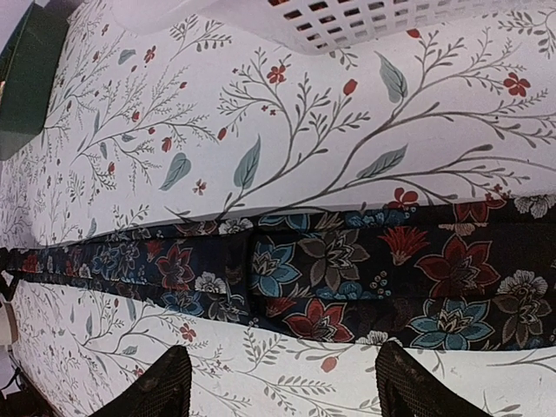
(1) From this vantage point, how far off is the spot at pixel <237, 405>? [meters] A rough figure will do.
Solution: roughly 0.17 metres
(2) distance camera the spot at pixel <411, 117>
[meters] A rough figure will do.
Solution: roughly 0.13 metres
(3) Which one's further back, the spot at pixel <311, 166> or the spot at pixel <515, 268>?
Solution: the spot at pixel <311, 166>
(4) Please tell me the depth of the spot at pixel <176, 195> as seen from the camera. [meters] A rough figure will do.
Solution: roughly 0.20 metres
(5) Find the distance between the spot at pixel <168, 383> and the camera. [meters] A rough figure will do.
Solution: roughly 0.07 metres
